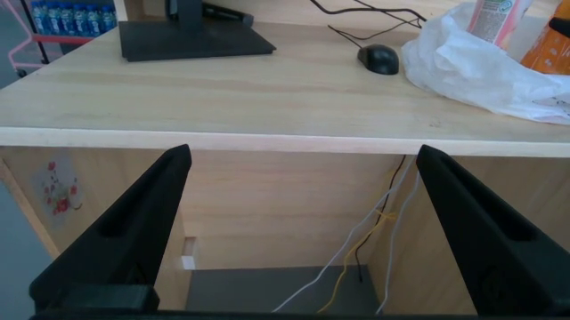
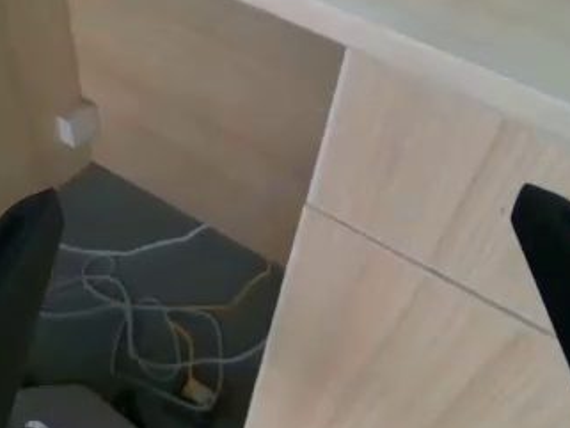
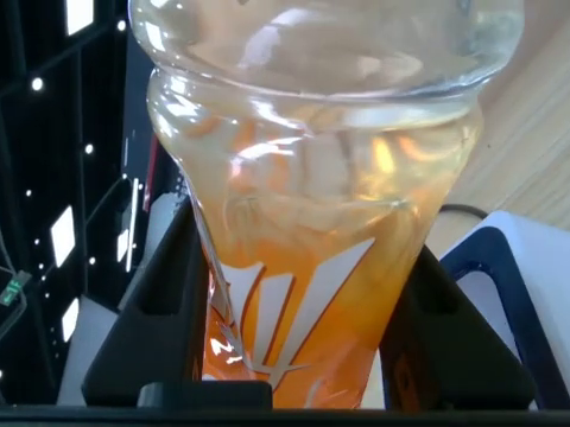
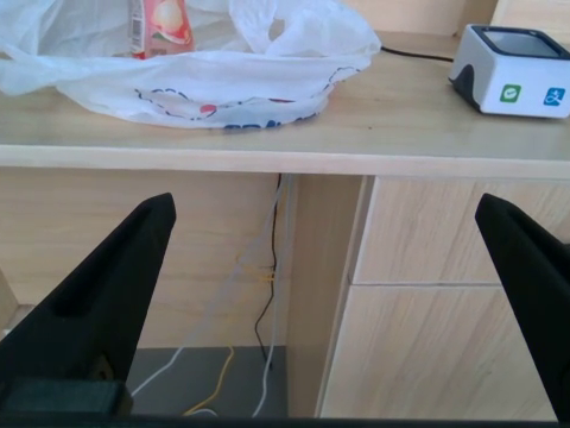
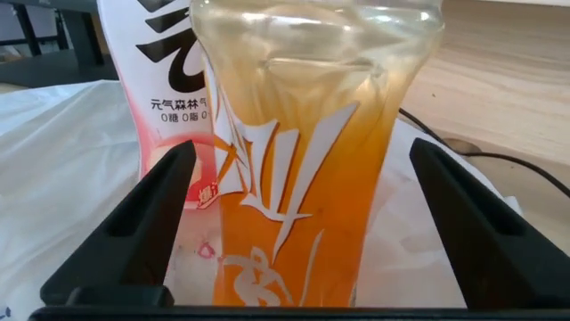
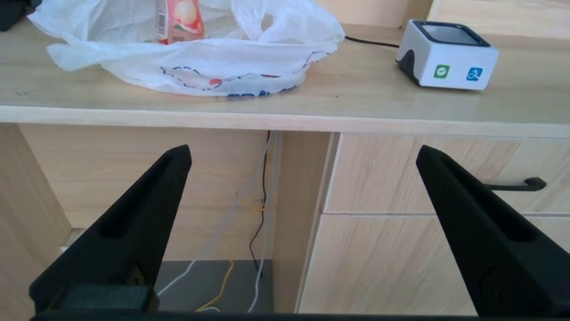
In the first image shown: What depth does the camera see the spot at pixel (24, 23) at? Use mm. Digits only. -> 1359
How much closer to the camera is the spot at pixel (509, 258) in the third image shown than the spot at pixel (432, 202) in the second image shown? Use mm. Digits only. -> 226
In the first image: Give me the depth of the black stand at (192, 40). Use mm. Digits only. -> 454
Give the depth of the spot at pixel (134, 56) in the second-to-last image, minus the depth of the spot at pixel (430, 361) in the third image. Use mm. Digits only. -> 49
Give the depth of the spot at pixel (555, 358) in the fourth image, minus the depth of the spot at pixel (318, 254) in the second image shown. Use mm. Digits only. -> -364
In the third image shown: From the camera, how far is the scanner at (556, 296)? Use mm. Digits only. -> 120
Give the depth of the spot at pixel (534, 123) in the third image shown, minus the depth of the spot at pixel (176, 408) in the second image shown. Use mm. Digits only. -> -831
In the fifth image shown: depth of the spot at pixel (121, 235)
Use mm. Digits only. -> 79
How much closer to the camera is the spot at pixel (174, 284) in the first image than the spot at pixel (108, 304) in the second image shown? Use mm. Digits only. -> 268
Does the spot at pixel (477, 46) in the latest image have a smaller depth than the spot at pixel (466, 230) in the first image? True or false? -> False.
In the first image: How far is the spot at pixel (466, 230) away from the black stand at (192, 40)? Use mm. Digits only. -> 467
